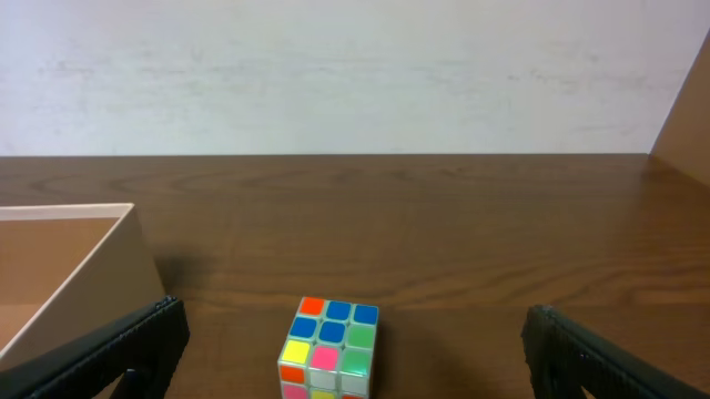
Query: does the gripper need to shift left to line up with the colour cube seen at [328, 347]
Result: Yes.
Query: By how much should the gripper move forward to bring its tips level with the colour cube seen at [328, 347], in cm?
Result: Roughly 9.2 cm.
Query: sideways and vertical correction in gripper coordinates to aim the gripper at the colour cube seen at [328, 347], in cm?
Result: 1.5 cm left / 10.5 cm down.
